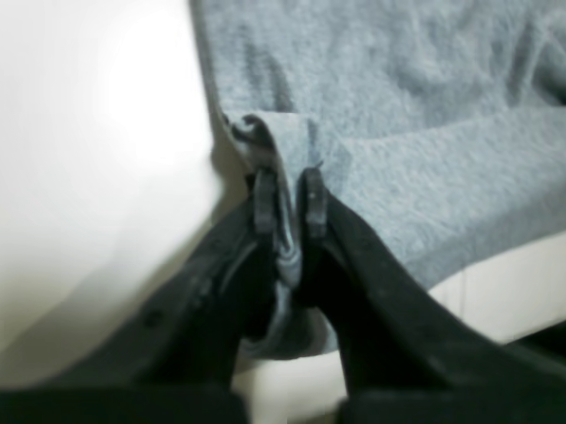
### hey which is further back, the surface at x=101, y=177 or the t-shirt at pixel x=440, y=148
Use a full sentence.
Of the surface at x=101, y=177 and the t-shirt at pixel x=440, y=148, the one sitting further away is the t-shirt at pixel x=440, y=148.

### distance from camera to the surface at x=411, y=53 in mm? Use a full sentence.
Looking through the camera, the surface at x=411, y=53 is about 157 millimeters away.

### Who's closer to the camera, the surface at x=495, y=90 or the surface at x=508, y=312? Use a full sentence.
Between the surface at x=495, y=90 and the surface at x=508, y=312, the lens is nearest to the surface at x=495, y=90.

